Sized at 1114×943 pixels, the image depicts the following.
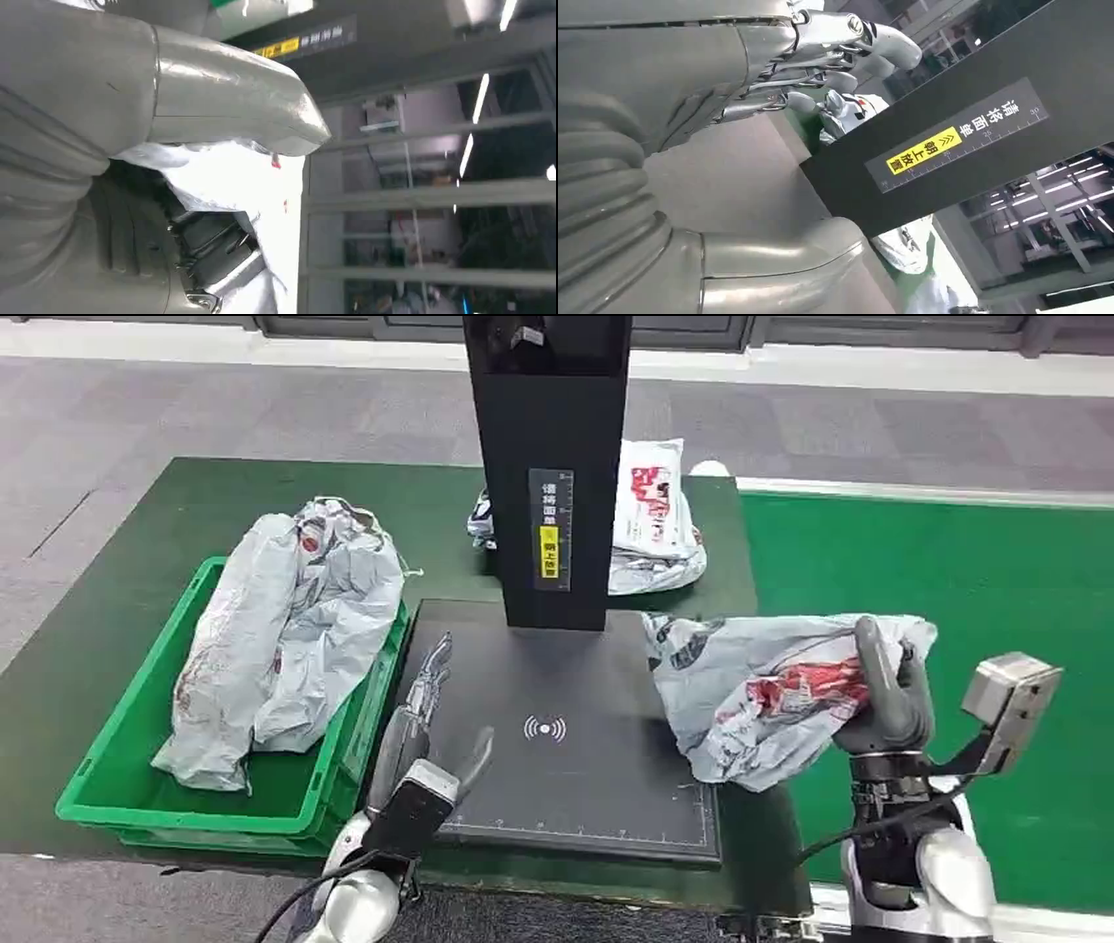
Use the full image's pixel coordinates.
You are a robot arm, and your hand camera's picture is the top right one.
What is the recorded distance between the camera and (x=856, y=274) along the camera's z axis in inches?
16.05

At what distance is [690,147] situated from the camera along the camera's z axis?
276 mm

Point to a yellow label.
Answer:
(921, 150)

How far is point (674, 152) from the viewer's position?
0.258 m
